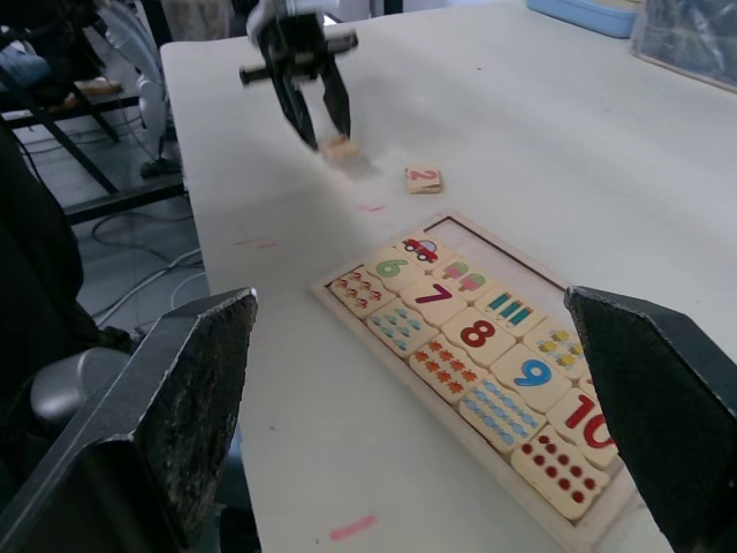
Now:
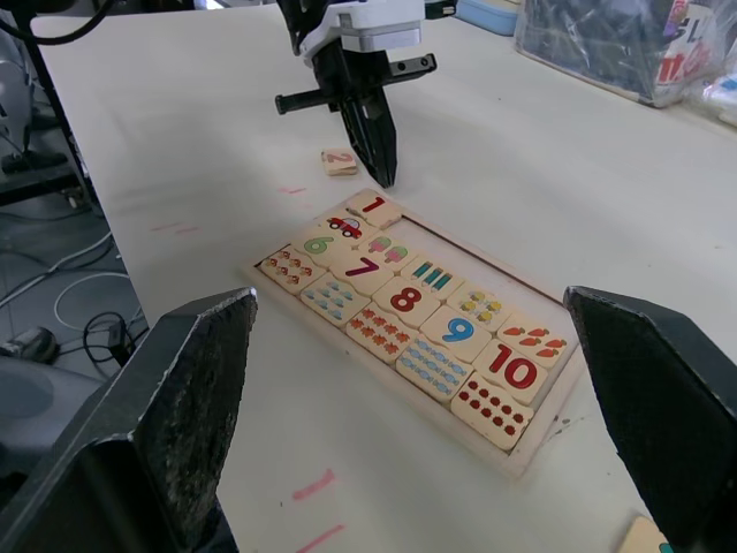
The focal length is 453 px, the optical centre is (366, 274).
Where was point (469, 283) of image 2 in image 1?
[551, 321]
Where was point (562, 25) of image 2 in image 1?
[691, 24]
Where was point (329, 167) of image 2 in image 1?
[412, 185]
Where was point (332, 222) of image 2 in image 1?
[407, 244]
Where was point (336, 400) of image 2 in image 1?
[390, 437]
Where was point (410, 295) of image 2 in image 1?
[483, 329]
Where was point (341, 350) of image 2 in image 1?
[401, 383]
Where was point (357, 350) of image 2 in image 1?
[419, 386]
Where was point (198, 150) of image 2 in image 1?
[287, 166]
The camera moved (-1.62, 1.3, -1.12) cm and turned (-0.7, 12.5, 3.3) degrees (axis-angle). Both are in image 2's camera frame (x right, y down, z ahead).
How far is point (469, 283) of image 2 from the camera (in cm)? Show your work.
In image 1: (551, 321)
Lens distortion: small
With the camera's turn undone = (551, 321) rotated by (0.7, -12.5, -3.3) degrees = (446, 305)
Shift in x = 446 - 469 = -23 px
Pixels from centre = 446 - 366 = 80 px
Depth = (focal length · move right - pixels from centre · move ahead) / shift = (453 · (-1.62) - 80 · (-1.12)) / (-23) = (-733.86 - (-89.6)) / (-23) = -644.26 / (-23) = 28.0 cm
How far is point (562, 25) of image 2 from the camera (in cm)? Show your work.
In image 1: (691, 24)
Lens distortion: too large to triangulate
Depth by eye ≈ 56.1 cm
